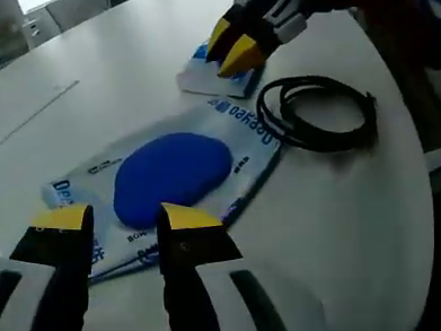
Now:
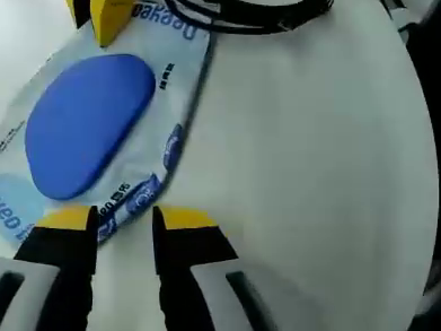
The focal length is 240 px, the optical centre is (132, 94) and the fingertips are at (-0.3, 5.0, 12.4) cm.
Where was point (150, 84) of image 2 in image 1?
[228, 166]
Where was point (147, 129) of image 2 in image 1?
[216, 195]
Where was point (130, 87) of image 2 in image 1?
[212, 164]
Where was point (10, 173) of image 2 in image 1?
[93, 191]
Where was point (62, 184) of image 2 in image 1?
[137, 213]
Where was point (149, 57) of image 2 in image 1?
[233, 147]
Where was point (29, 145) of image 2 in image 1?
[120, 177]
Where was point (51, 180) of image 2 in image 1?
[129, 207]
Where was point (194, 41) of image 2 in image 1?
[268, 145]
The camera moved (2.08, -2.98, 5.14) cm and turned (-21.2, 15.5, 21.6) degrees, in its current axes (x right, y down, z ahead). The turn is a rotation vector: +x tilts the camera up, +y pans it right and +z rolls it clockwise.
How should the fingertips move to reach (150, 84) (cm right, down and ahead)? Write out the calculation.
Match in image 1: (228, 166)
Lens distortion: too large to triangulate
Depth ≈ 15.7 cm
Right of the camera = (x - centre x) · depth / focal length = (150 - 132) · 15.7 / 240 = 1.2 cm
Down from the camera = (y - centre y) · depth / focal length = (84 - 94) · 15.7 / 240 = -0.7 cm
From the fingertips = (right, down, depth) - fingertips = (1.2, -0.7, 15.7) - (-0.3, 5.0, 12.4) = (1.5, -5.7, 3.3) cm
Between the fingers? no
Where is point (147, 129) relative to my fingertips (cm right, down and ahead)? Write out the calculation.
Match in image 1: (216, 195)
Lens distortion: too large to triangulate
Depth ≈ 14.7 cm
Right of the camera = (x - centre x) · depth / focal length = (147 - 132) · 14.7 / 240 = 0.9 cm
Down from the camera = (y - centre y) · depth / focal length = (129 - 94) · 14.7 / 240 = 2.1 cm
From the fingertips = (right, down, depth) - fingertips = (0.9, 2.1, 14.7) - (-0.3, 5.0, 12.4) = (1.2, -2.9, 2.3) cm
Between the fingers? no
